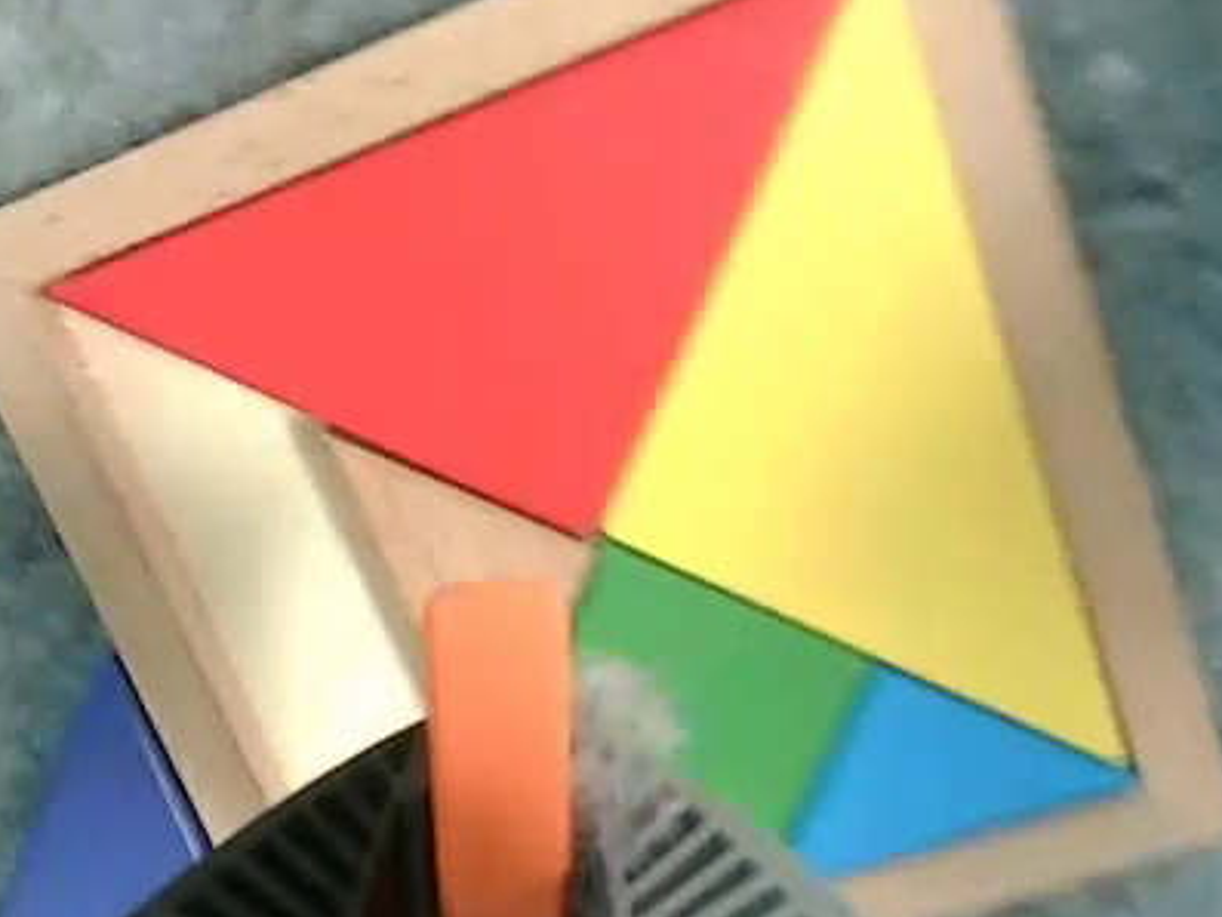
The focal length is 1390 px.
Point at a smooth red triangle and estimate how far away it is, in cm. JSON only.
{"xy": [478, 293], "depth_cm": 15.9}
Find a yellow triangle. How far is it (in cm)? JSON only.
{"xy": [832, 466], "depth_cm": 16.1}
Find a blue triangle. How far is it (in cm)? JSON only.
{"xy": [928, 770], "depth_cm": 17.1}
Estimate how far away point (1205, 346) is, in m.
0.163
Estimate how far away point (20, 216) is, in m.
0.160
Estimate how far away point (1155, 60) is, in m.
0.155
